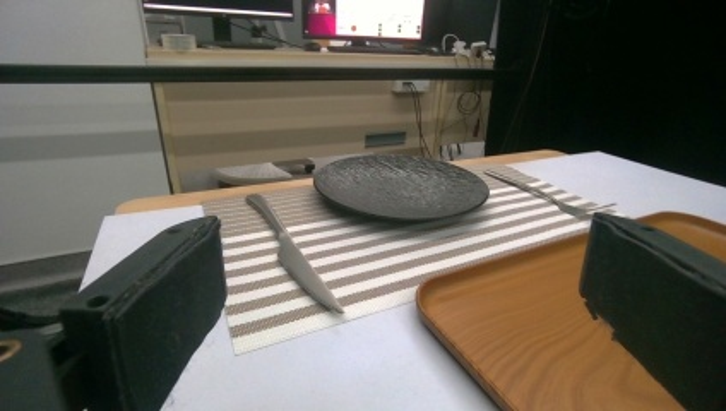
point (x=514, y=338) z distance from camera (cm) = 23.9
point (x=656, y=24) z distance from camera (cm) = 118.7
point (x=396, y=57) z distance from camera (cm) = 152.1
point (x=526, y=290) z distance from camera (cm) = 28.9
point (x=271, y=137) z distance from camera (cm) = 147.0
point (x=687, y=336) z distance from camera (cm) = 6.4
